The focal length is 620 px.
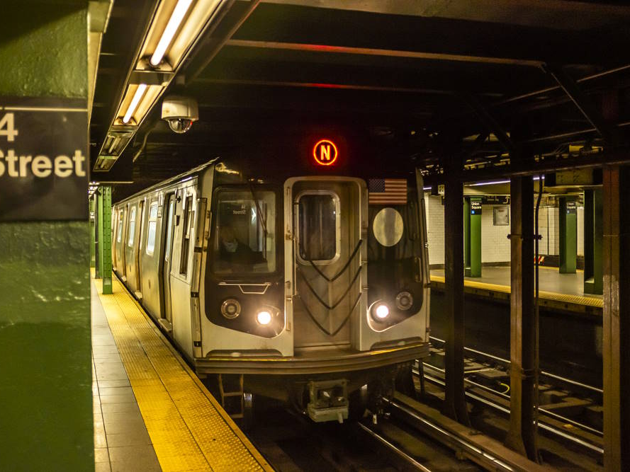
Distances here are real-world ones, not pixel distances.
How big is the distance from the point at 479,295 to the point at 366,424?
27.1 feet

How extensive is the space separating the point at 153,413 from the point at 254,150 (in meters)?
2.67

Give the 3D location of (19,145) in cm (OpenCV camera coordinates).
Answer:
(-112, -35, 235)

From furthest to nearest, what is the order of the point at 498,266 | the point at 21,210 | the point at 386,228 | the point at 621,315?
the point at 498,266 → the point at 386,228 → the point at 621,315 → the point at 21,210

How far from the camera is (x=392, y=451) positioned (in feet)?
21.2

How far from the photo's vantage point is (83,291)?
2449mm

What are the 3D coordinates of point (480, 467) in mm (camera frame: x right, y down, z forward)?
(1655, 2313, 6237)

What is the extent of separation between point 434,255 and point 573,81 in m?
17.3

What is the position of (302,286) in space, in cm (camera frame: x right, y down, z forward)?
(-13, 52, 645)

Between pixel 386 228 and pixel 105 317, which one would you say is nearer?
pixel 386 228

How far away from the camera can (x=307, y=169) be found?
6316mm

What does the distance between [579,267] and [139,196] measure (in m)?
16.2

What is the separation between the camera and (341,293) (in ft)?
21.4

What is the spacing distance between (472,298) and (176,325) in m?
9.35

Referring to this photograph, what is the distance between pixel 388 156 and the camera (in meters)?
6.62

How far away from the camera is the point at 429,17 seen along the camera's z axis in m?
4.83

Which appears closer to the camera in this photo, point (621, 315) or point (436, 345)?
point (621, 315)

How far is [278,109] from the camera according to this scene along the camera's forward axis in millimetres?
7415

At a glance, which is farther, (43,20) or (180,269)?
(180,269)

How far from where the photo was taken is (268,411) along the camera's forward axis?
7835 mm

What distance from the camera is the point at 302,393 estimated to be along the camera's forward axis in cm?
621

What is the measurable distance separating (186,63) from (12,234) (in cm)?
173

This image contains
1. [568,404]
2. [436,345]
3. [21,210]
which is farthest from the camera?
[436,345]
